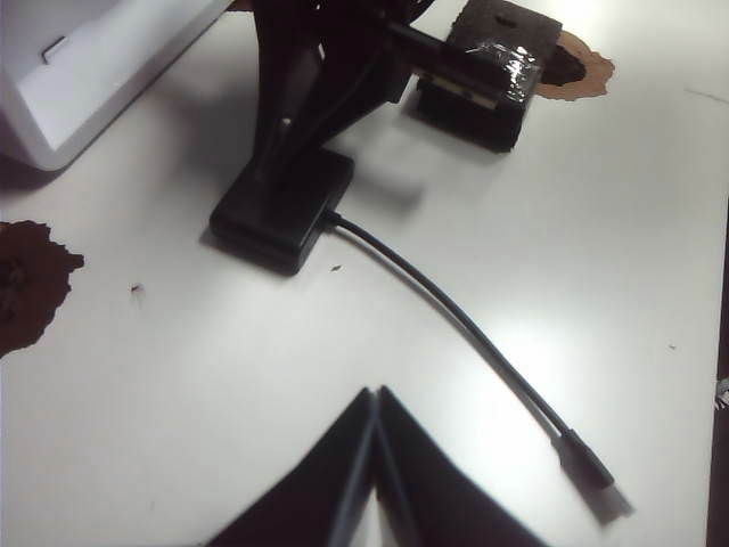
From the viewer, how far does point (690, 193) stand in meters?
0.32

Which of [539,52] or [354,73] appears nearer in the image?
[354,73]

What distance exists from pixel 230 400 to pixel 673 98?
0.35 m

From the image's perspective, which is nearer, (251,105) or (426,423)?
(426,423)

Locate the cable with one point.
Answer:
(456, 313)

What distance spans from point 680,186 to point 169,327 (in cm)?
31.1

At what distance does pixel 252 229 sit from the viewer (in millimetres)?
253

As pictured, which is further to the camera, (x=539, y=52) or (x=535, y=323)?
(x=539, y=52)

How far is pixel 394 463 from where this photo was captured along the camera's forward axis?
2.95 inches

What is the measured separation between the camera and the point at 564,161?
325 millimetres

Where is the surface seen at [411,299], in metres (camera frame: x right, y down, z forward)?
(0.019, 0.013, 0.267)

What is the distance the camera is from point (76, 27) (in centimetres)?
30.4

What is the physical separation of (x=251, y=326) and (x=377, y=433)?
0.575 feet

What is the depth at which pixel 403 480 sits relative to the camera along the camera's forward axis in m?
0.07

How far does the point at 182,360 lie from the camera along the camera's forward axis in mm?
241

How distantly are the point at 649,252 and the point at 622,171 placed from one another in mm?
59

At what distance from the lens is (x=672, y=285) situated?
0.949 ft

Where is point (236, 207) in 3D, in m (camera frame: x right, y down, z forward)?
(-0.069, -0.033, 0.257)
